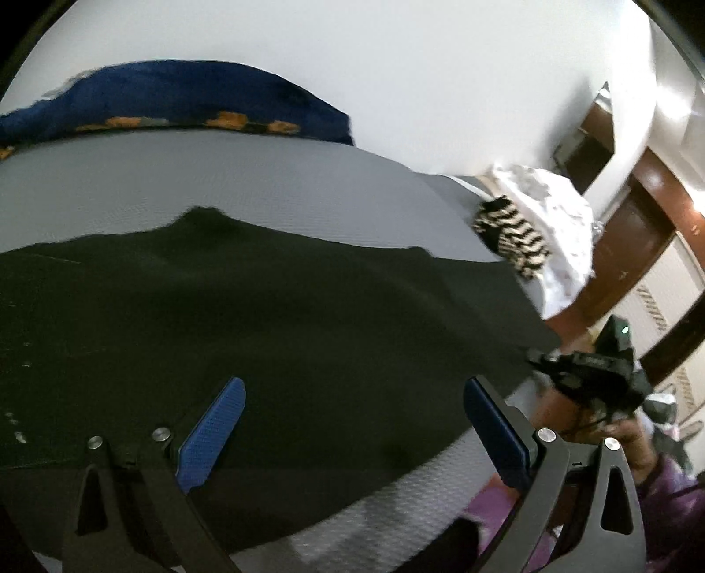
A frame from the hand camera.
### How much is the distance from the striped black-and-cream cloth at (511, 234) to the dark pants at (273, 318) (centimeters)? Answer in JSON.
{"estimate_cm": 73.3}

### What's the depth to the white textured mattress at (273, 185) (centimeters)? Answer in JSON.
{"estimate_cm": 30.1}

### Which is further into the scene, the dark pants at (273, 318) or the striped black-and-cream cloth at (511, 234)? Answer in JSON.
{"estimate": "striped black-and-cream cloth"}

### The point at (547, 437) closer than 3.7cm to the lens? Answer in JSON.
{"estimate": false}

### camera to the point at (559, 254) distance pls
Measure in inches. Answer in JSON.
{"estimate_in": 30.6}

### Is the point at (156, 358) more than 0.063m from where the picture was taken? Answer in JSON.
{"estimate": true}

